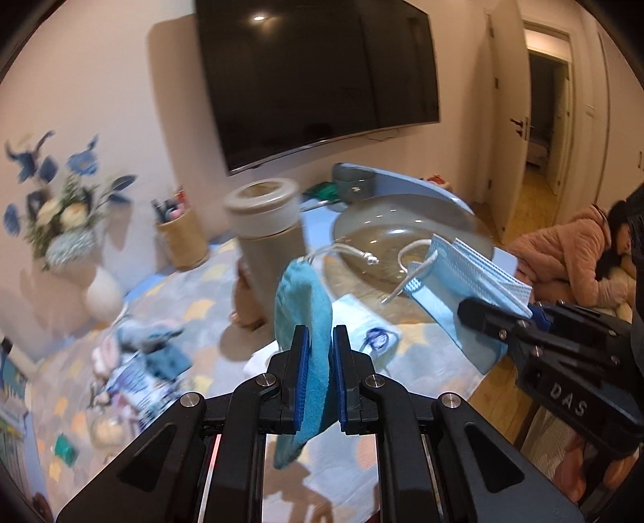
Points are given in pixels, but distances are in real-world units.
A straight line from the point at (298, 110) to the point at (226, 455) would be 57 cm long.
Out of the point at (298, 110) and the point at (495, 96), closest to the camera is the point at (298, 110).
In this image, the depth of the point at (226, 455) is roughly 4 cm.
From the lens, the point at (149, 223) is about 44 cm away.
In this image, the depth of the point at (319, 163) is roughly 69 cm.
The point at (285, 85) has a depth from the camera of 41 cm.
Looking through the camera, the point at (522, 260) is about 86 cm away.
